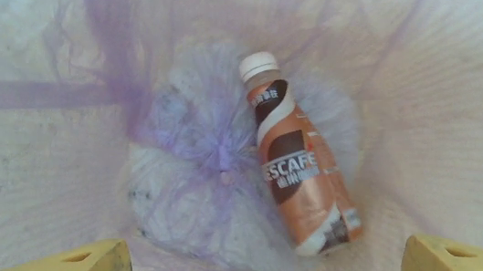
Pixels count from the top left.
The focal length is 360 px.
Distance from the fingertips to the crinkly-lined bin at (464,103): 164 mm.
